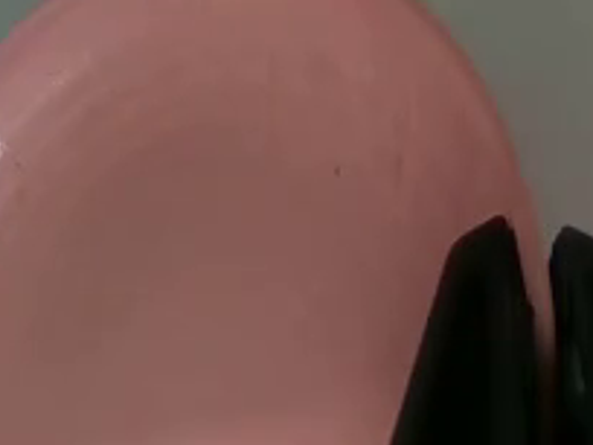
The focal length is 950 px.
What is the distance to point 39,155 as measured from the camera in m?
0.19

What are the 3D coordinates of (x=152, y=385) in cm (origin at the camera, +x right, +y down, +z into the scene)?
(-2.4, 2.8, 16.6)

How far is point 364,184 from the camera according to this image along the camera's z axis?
0.14 m

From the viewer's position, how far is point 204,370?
0.16 m

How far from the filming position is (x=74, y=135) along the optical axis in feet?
0.60

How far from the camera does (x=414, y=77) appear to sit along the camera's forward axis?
135 mm

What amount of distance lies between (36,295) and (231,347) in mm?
45

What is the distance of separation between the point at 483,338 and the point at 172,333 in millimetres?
83

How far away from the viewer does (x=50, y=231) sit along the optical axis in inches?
7.28

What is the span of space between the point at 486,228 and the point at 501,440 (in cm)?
3.2

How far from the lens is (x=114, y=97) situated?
0.18 meters

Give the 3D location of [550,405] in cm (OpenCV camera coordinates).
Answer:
(2.6, 1.9, 9.3)

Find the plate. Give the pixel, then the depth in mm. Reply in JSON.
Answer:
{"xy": [126, 367], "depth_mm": 170}

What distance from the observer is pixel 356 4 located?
5.56 inches

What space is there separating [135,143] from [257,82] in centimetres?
2.9
